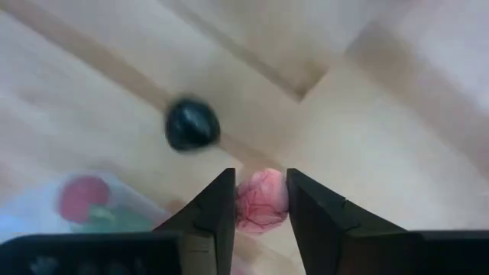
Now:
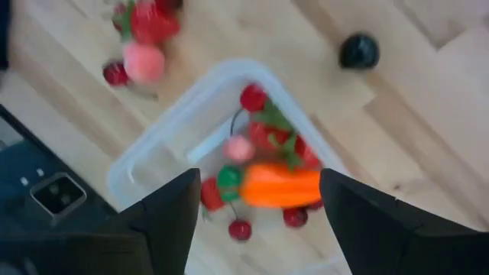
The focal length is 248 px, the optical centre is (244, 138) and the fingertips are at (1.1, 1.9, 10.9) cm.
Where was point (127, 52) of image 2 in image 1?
out of view
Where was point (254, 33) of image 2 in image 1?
[51, 109]
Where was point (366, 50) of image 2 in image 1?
[197, 122]
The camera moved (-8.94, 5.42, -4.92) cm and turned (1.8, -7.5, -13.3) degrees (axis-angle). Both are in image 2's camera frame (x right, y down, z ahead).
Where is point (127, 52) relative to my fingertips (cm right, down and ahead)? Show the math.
Same point in image 1: out of view, so can't triangulate
Estimated depth ≈ 19.8 cm
Right of the camera = (x - centre x) × depth / focal length = (127 - 244) × 19.8 / 248 = -9.3 cm
Down from the camera = (y - centre y) × depth / focal length = (52 - 138) × 19.8 / 248 = -6.9 cm
Offset = (right, down, depth) - fingertips = (-9.3, -6.9, 19.8) - (1.1, 1.9, 10.9) = (-10.4, -8.8, 8.9) cm
If I closed now, would that point be between the fingertips? no
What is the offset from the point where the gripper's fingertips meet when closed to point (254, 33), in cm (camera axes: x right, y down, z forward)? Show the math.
Same point in image 1: (51, 109)
Lens distortion: small
With the camera's turn undone = (51, 109) rotated by (-1.8, 7.5, 13.3) degrees = (109, 83)
Parallax in x = 109 - 254 = -145 px
Pixels from centre = 109 - 244 = -135 px
Depth = (focal length × move right - pixels from centre × move ahead) / parallax = (248 × (-8.94) - (-135) × (-4.92)) / (-145) = (-2217.12 - 664.2) / (-145) = -2881.32 / (-145) = 19.9 cm
Right of the camera = (x - centre x) × depth / focal length = (254 - 244) × 19.9 / 248 = 0.8 cm
Down from the camera = (y - centre y) × depth / focal length = (33 - 138) × 19.9 / 248 = -8.4 cm
Offset = (right, down, depth) - fingertips = (0.8, -8.4, 19.9) - (1.1, 1.9, 10.9) = (-0.3, -10.3, 9.0) cm
If I closed now, would that point be between the fingertips? no
